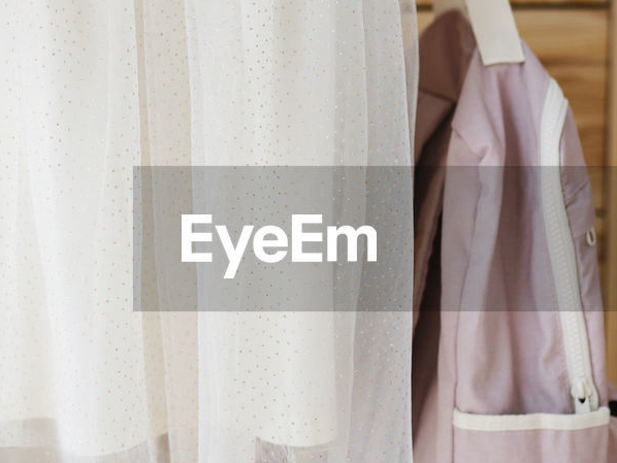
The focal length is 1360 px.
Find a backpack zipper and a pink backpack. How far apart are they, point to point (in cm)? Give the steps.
Backpack zipper: pixel (563, 252), depth ≈ 77.4 cm
Pink backpack: pixel (501, 377), depth ≈ 78.2 cm
Gap across the image ≈ 8.0 cm
Depth gap = 78.2 − 77.4 = 0.8 cm
Distance = √(gap across the image² + depth gap²) = √(8.0² + 0.8²) = 8.0 cm
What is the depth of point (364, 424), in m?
0.78
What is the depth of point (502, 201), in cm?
78.8
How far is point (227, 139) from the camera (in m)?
0.71
